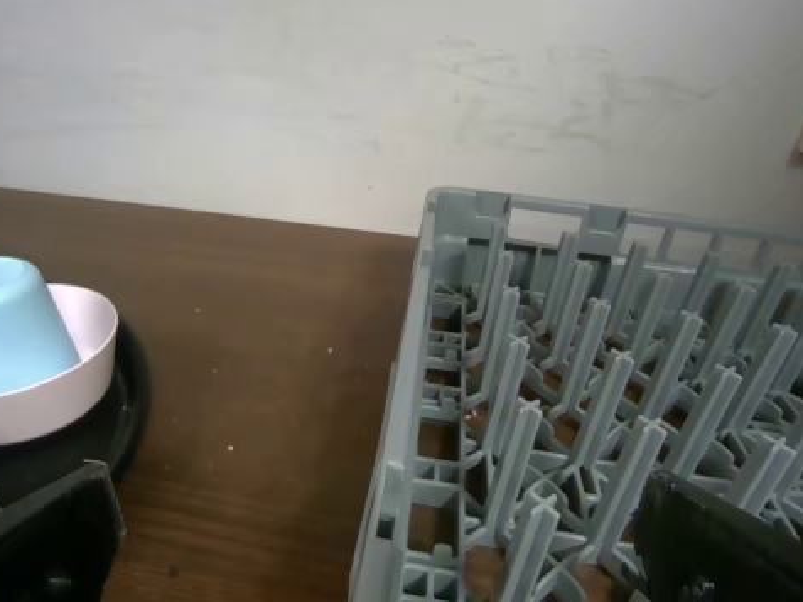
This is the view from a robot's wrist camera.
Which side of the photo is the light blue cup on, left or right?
left
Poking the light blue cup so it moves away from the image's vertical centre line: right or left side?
right
